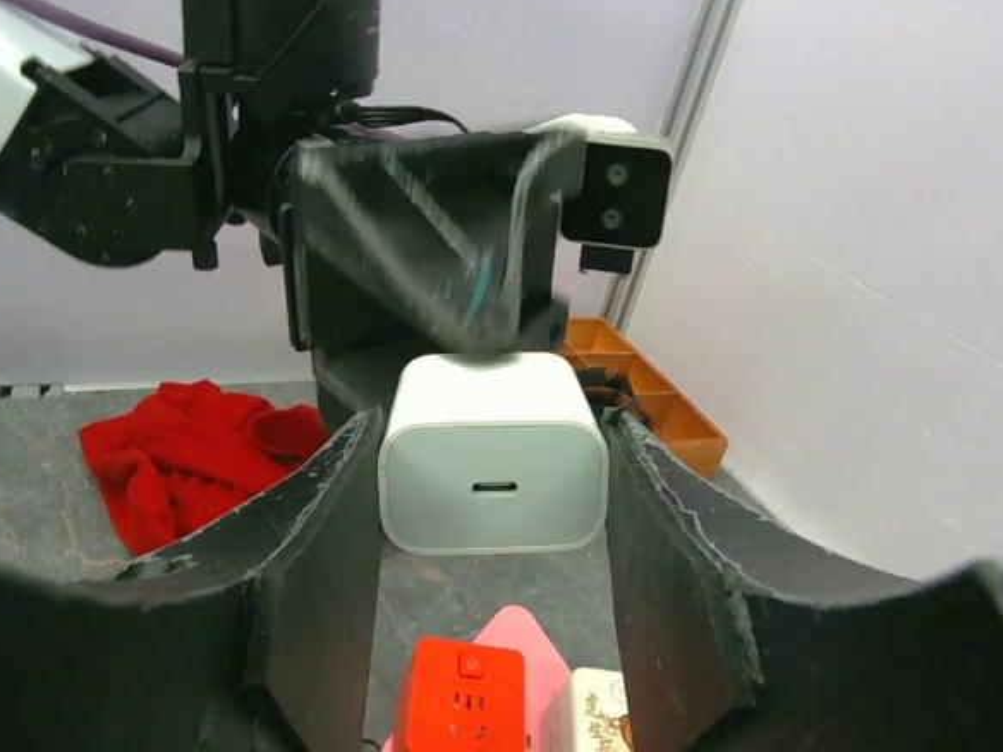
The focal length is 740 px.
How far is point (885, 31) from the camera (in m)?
0.660
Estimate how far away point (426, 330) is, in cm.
17.4
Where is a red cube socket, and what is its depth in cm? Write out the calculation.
Position in the image: (461, 699)
Edge pixels: (399, 694), (524, 694)
Span in pixels = 524 - 399 = 125 px
Actual span ≈ 6.5 cm
Distance from the camera = focal length · actual span / span in pixels = 740 · 6.5 / 125 = 38.5 cm
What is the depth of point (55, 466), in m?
0.569
